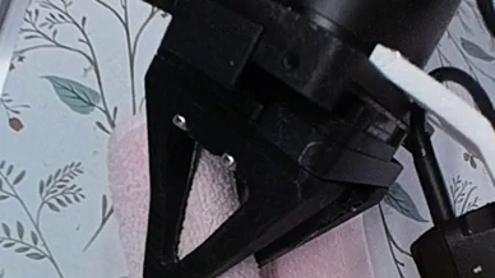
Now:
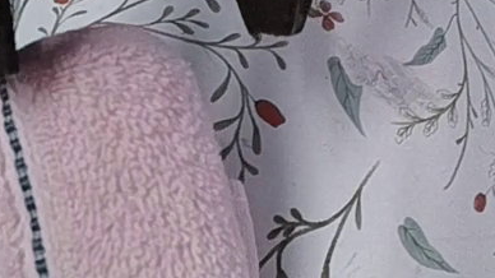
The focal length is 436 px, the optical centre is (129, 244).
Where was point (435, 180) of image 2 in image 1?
hidden
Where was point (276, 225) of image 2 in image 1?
hidden
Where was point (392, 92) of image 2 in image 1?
hidden
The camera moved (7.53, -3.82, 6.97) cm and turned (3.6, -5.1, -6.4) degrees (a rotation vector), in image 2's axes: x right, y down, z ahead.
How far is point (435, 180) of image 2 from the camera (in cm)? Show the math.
In image 1: hidden, so can't triangulate
Estimated depth ≈ 12.3 cm
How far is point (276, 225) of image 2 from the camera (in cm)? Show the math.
In image 1: hidden, so can't triangulate
Estimated depth ≈ 12.5 cm
